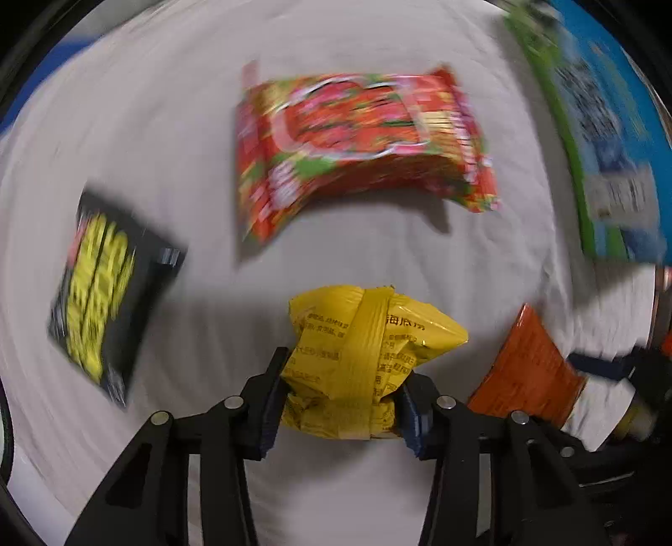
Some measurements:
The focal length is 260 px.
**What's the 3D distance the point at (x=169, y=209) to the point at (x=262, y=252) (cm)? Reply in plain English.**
Going straight from the point at (x=169, y=209) to the point at (x=262, y=252) covers 5.6 cm.

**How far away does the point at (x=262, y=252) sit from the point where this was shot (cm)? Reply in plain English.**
The estimated depth of the point at (x=262, y=252) from the camera is 11.2 cm.

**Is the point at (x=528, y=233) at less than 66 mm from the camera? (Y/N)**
N

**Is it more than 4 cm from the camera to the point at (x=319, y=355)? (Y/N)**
Y

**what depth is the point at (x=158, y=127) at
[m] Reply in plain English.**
The z-distance from the camera to the point at (x=158, y=127) is 0.103 m.

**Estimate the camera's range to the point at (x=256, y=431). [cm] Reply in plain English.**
The range from the camera to the point at (x=256, y=431) is 6.5 cm.

